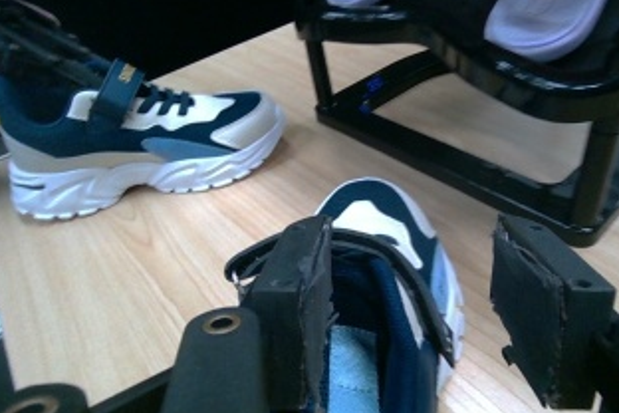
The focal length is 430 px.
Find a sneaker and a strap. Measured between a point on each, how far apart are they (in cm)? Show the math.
Sneaker: at (118, 137), depth ≈ 31.6 cm
Strap: at (123, 78), depth ≈ 31.3 cm
Gap across the image ≈ 4.4 cm
Depth gap = 31.6 − 31.3 = 0.3 cm
Straight-line distance = √(gap across the image² + depth gap²) = √(4.4² + 0.3²) = 4.4 cm
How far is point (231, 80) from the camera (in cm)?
50.1
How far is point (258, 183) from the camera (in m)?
0.348
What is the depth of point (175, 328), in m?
0.254
